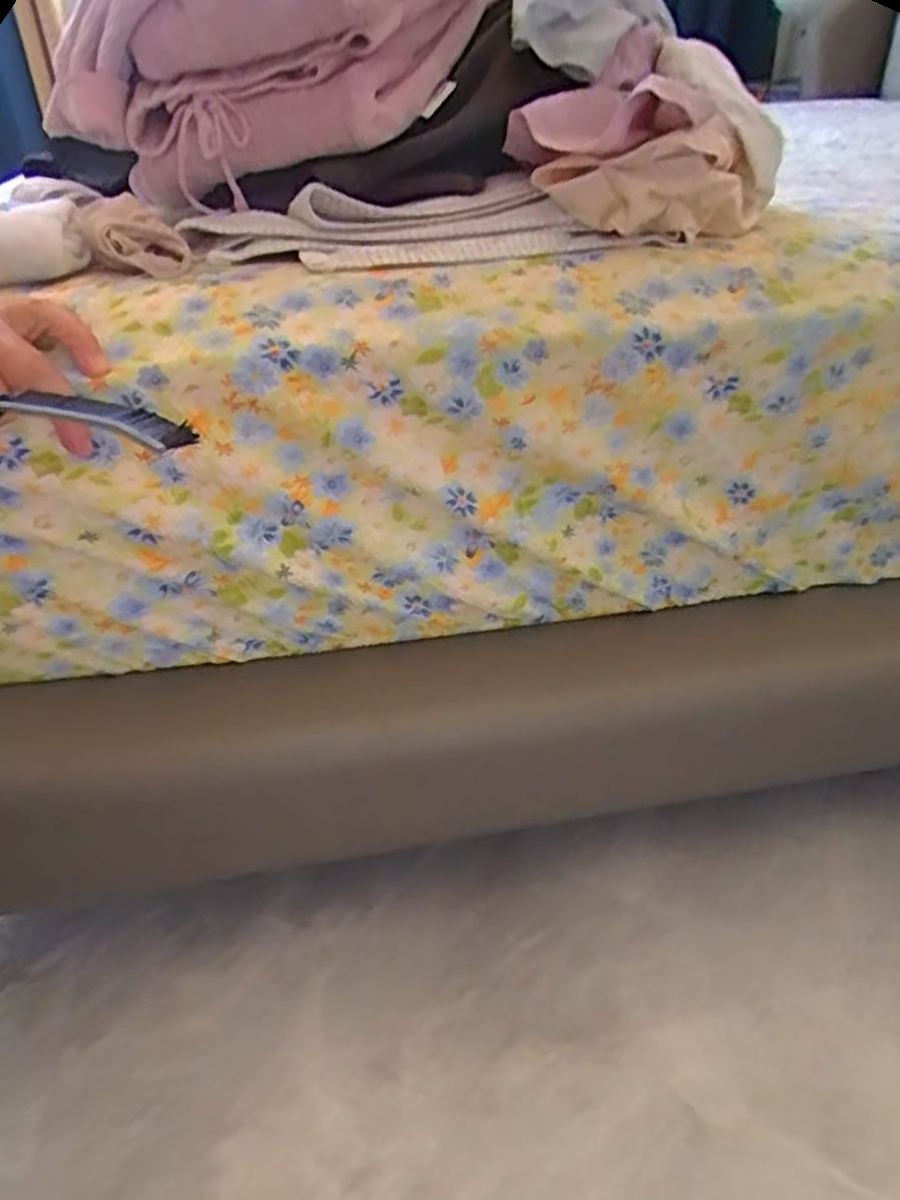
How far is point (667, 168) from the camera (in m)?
0.450
